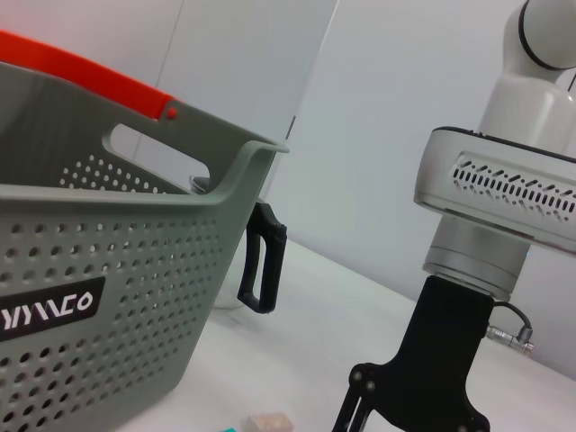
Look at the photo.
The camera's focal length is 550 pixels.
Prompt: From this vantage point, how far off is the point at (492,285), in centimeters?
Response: 31.6 centimeters

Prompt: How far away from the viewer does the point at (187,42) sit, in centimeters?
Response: 63.5 centimeters

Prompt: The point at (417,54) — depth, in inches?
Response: 35.1 inches

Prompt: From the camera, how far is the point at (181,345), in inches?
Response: 14.4 inches

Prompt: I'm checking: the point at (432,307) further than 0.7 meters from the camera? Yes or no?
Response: no

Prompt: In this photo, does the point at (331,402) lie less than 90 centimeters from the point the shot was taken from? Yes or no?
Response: yes

